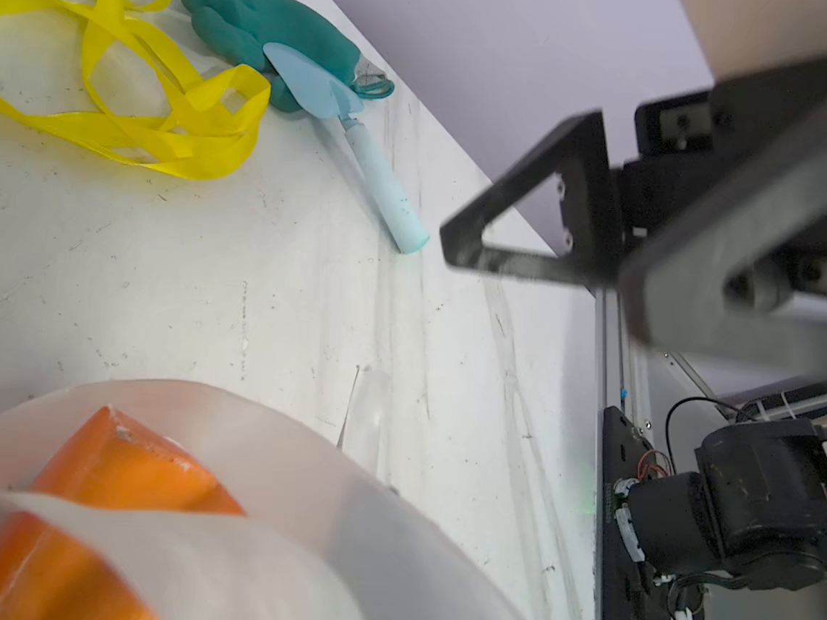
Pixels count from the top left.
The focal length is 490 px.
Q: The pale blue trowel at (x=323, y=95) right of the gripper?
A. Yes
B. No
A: B.
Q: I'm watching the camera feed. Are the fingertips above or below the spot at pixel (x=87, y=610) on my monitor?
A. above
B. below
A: A.
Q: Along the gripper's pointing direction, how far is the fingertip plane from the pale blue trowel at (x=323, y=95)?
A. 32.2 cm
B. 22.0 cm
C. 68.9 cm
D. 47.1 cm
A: A.
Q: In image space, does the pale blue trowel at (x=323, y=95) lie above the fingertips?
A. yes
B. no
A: A.
